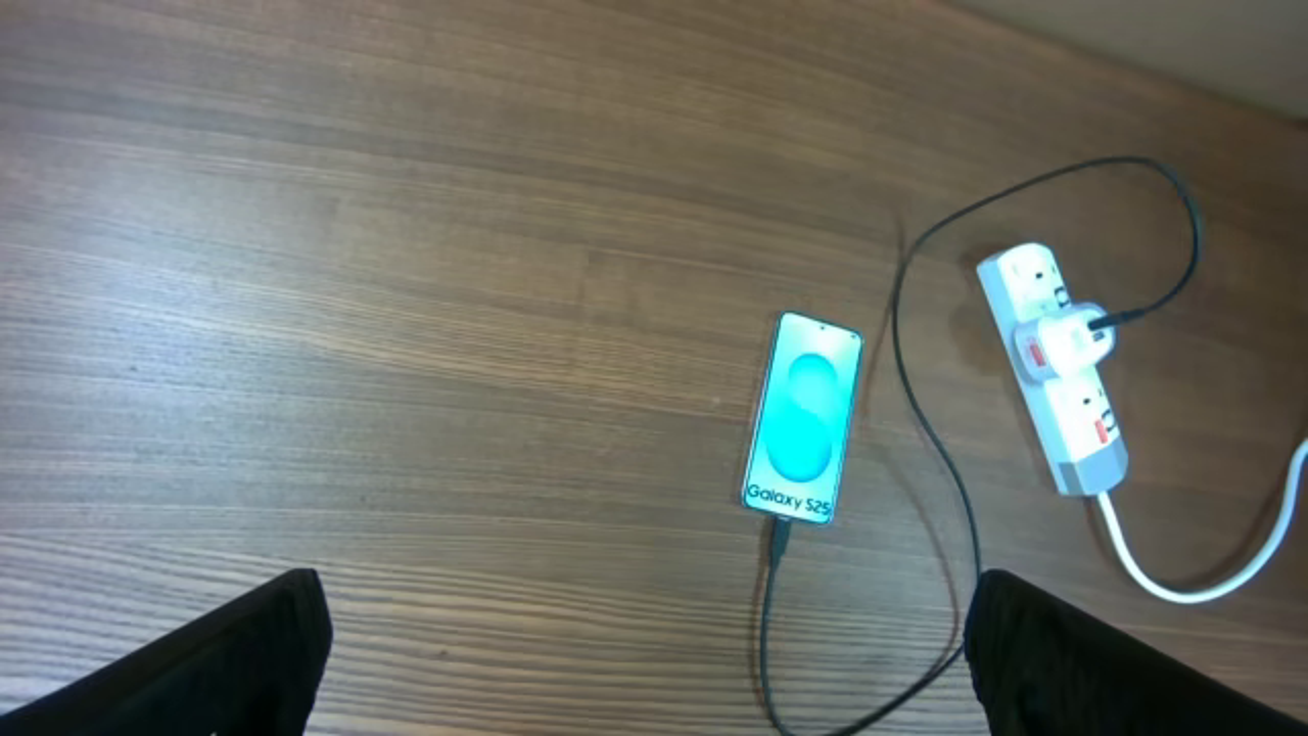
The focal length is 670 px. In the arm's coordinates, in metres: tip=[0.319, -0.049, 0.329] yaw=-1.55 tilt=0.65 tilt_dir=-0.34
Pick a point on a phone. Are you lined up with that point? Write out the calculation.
Phone: pixel (810, 381)
Going straight down, the gripper lands at: (513, 498)
Error right in the image ≈ 0.210 m
Error up in the image ≈ 0.085 m
Image right, in the arm's axes = (cos(yaw), sin(yaw)) = (cos(-1.55), sin(-1.55)) = (0.021, -1.000)
Image up, in the arm's axes = (-sin(yaw), cos(yaw)) = (1.000, 0.021)
Move = error right × image right + error up × image up = 0.210 × (0.021, -1.000) + 0.085 × (1.000, 0.021) = (0.089, -0.208) m
Goal = tip + move = (0.319, -0.049) + (0.089, -0.208) = (0.408, -0.257) m
Distance to move = √(0.089² + (-0.208)²) = 0.226 m
Lined up (within 0.02 m)? 0.226 ≥ 0.02, so no
